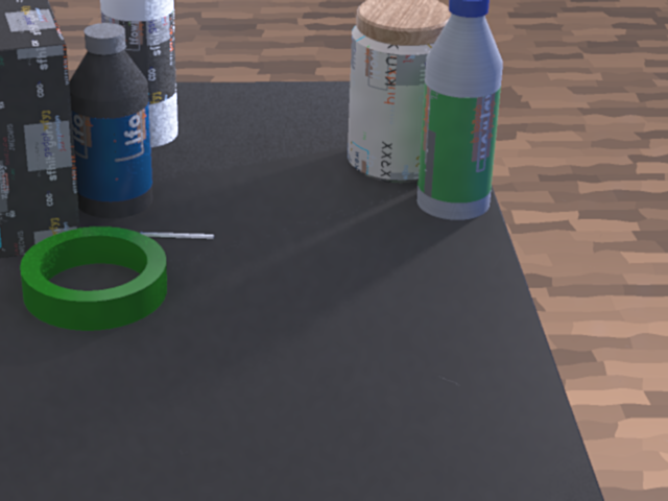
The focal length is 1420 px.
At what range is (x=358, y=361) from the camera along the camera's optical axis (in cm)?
95.0

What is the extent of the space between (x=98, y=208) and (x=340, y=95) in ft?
1.006

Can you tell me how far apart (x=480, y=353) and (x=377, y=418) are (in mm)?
104

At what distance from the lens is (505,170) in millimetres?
2933

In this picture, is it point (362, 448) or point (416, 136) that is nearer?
point (362, 448)

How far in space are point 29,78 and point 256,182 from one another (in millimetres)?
240

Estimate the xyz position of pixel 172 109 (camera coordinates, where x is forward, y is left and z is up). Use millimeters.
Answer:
(1216, 138, 121)

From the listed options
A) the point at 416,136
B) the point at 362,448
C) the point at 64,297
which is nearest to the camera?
the point at 362,448

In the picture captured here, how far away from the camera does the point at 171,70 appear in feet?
3.932

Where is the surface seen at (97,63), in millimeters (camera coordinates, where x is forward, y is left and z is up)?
(1058, 176, 140)

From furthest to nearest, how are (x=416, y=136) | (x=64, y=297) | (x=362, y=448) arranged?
(x=416, y=136) → (x=64, y=297) → (x=362, y=448)

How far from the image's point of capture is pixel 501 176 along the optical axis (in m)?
2.908

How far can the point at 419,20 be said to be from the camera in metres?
1.117

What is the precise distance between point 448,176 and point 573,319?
140.1 centimetres

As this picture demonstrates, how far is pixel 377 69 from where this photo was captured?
1120 mm

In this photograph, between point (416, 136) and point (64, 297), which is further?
point (416, 136)

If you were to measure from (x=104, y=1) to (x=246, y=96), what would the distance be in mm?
195

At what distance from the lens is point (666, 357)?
2363 millimetres

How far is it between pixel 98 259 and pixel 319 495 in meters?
0.304

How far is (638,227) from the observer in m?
2.743

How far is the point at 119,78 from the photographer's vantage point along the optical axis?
106.0 cm

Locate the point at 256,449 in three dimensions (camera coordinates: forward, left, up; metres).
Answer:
(0.867, 0.048, -0.121)
